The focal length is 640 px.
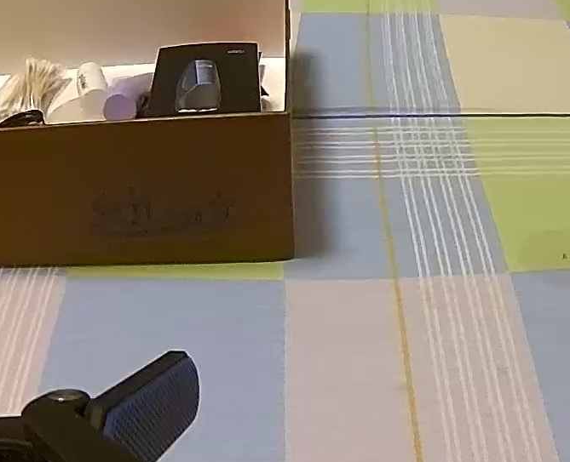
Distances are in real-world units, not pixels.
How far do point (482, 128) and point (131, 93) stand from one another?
28.7cm

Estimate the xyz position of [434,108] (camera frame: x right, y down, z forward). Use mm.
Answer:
(125, -105, 523)

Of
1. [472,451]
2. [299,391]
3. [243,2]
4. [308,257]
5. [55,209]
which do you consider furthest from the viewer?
[243,2]

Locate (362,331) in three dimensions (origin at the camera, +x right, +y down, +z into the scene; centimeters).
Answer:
(4.5, 6.0, 37.5)

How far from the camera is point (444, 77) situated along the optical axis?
0.55 m

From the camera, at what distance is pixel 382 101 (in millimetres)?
533

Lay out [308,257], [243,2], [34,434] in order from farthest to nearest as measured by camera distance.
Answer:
1. [243,2]
2. [308,257]
3. [34,434]

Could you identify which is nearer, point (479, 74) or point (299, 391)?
point (299, 391)

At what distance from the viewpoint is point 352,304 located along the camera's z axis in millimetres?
389

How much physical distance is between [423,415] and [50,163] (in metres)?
0.25

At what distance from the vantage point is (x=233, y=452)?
0.33m

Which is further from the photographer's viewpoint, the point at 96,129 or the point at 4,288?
the point at 4,288

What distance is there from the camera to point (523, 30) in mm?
610

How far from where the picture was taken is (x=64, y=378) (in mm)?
359

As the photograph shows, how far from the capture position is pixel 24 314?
39.2 centimetres

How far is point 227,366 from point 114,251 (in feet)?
0.36

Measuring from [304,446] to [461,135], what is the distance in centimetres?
29.1

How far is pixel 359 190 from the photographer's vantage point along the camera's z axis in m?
0.46

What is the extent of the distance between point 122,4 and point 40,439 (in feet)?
1.68

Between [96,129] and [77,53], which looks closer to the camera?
[96,129]

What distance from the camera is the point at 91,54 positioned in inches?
22.38

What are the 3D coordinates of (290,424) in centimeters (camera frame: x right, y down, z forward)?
(0.1, 10.5, 33.5)

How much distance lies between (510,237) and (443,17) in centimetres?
31.3
